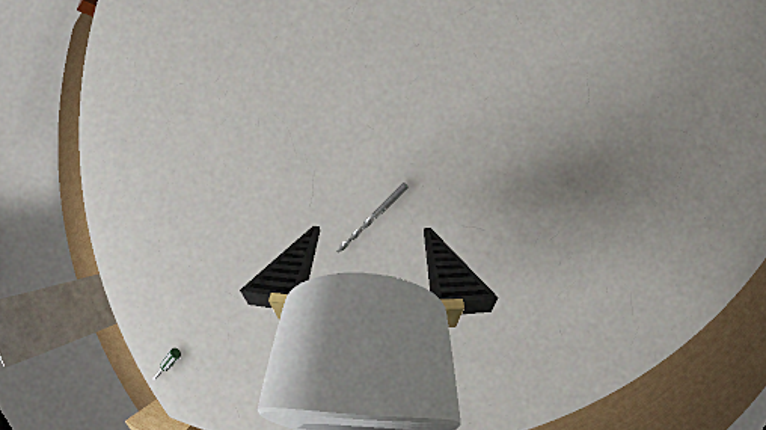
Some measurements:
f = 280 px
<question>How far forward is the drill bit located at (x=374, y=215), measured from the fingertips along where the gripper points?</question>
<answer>23 mm in the pointing direction.</answer>
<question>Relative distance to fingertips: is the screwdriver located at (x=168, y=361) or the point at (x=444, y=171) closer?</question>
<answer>closer: the point at (x=444, y=171)</answer>
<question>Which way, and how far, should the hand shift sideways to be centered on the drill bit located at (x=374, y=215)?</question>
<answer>I'd say 1 mm to the right.</answer>
